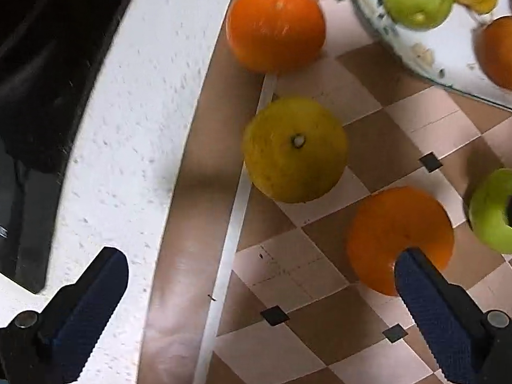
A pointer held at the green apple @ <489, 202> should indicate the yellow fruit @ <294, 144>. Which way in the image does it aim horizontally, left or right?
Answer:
Left
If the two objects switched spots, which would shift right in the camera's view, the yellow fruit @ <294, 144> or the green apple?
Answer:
The yellow fruit
